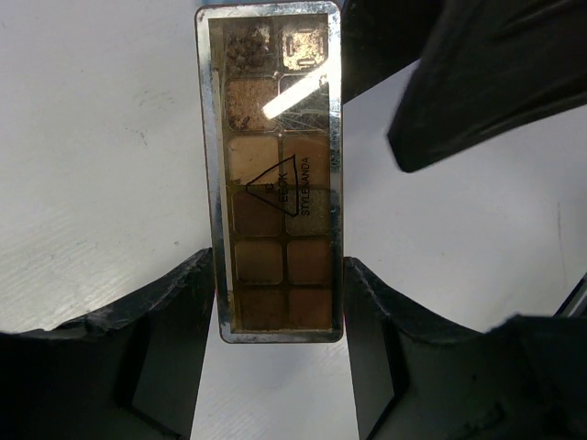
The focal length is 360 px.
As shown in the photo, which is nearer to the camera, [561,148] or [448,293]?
[448,293]

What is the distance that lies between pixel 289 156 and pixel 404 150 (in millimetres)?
50

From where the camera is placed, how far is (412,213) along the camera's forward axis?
13.54 inches

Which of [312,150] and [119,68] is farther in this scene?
[119,68]

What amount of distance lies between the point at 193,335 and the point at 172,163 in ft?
0.611

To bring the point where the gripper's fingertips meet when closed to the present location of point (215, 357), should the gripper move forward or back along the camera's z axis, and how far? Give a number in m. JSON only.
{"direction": "forward", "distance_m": 0.108}

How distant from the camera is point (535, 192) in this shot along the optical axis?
0.413m

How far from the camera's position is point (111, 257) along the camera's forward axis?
0.804ft

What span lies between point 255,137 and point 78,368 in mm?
99

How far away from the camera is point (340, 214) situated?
5.51 inches

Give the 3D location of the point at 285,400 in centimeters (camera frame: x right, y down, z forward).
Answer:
(-0.6, 13.3, 27.0)

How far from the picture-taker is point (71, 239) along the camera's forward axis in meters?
0.239

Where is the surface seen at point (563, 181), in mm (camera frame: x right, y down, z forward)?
(330, -52, 435)

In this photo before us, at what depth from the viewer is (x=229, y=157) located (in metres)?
0.136

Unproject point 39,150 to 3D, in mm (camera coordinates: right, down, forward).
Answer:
(-172, -49, 241)

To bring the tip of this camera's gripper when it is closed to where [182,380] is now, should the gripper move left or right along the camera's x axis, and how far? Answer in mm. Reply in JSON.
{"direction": "left", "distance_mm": 26}

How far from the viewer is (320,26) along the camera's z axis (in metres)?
0.125

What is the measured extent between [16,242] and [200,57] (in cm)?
18.8

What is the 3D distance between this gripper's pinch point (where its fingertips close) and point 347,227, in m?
0.175

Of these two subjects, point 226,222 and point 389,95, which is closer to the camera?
point 226,222

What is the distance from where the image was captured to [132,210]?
25.6 cm

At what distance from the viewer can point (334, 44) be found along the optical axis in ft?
0.415

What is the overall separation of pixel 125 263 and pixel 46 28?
179mm

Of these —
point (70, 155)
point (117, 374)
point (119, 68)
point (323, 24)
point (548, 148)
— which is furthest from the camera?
point (548, 148)

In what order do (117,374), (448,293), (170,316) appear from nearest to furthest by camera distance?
(117,374) < (170,316) < (448,293)

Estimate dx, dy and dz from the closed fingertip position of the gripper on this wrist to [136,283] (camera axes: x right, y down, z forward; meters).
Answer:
(-0.103, 0.025, 0.098)

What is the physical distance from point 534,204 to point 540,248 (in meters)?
0.051
